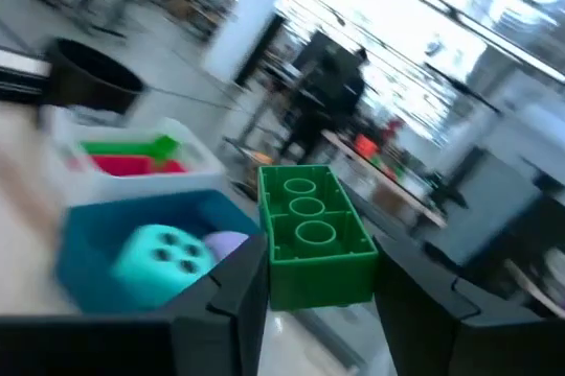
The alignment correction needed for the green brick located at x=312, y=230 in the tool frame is 0.1 inches to the left and 0.2 inches up.
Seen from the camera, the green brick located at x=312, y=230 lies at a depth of 4.3 inches.
